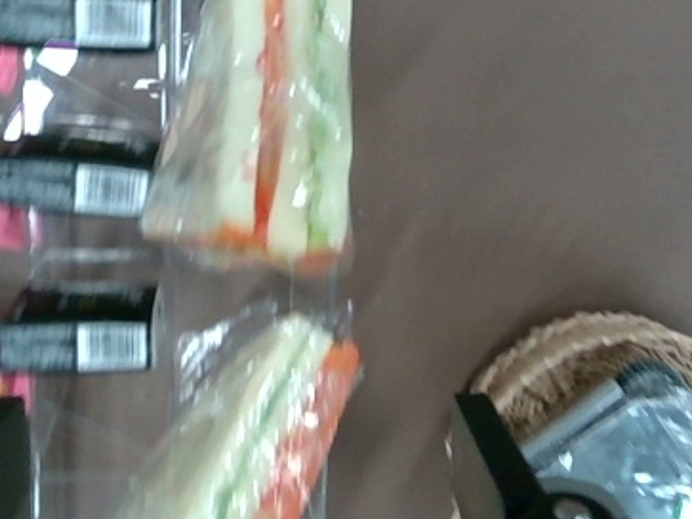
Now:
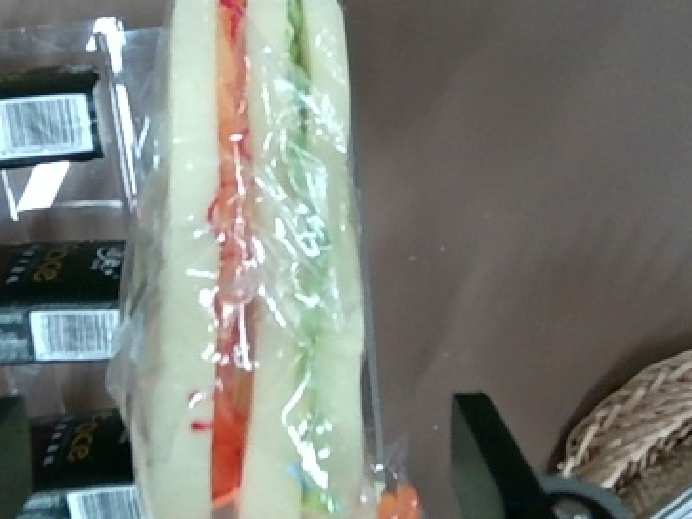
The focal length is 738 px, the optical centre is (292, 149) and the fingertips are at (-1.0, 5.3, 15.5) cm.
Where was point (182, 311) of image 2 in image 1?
[238, 108]
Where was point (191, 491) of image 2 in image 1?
[242, 208]
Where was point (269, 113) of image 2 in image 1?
[299, 9]
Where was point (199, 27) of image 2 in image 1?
out of view
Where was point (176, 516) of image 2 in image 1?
[231, 216]
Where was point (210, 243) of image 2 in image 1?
[257, 76]
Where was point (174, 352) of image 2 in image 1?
[232, 131]
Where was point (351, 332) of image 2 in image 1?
[344, 146]
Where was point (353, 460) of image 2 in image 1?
[341, 224]
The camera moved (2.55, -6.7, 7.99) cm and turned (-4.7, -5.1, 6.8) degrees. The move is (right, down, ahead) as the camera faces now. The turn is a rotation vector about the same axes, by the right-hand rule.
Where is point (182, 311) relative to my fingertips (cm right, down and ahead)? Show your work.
Same point in image 1: (238, 108)
Lens distortion: small
With the camera's turn undone = (238, 108) rotated by (4.7, 5.1, -6.8) degrees = (295, 50)
Disparity in y = 50 - 311 = -261 px
Pixels from centre = 50 - 149 = -99 px
Depth = (focal length × move down - pixels from centre × move ahead) / disparity = (738 × (-6.7) - (-99) × 7.99) / (-261) = (-4944.6 - (-791.01)) / (-261) = -4153.59 / (-261) = 15.9 cm
Right of the camera = (x - centre x) × depth / focal length = (182 - 292) × 15.9 / 738 = -2.4 cm
Down from the camera = (y - centre y) × depth / focal length = (311 - 149) × 15.9 / 738 = 3.5 cm
Offset = (right, down, depth) - fingertips = (-2.4, 3.5, 15.9) - (-1.0, 5.3, 15.5) = (-1.4, -1.8, 0.4) cm
Between the fingers? maybe
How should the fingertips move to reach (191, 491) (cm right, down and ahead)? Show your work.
Same point in image 1: (242, 208)
Lens distortion: small
With the camera's turn undone = (242, 208) rotated by (4.7, 5.1, -6.8) degrees = (311, 149)
Disparity in y = 149 - 491 = -342 px
Pixels from centre = 149 - 149 = 0 px
Depth = (focal length × move down - pixels from centre × move ahead) / disparity = (738 × (-6.7) - 0 × 7.99) / (-342) = (-4944.6 - 0) / (-342) = -4944.6 / (-342) = 14.5 cm
Right of the camera = (x - centre x) × depth / focal length = (191 - 292) × 14.5 / 738 = -2.0 cm
Down from the camera = (y - centre y) × depth / focal length = (491 - 149) × 14.5 / 738 = 6.7 cm
Offset = (right, down, depth) - fingertips = (-2.0, 6.7, 14.5) - (-1.0, 5.3, 15.5) = (-1.0, 1.4, -1.0) cm
Between the fingers? maybe
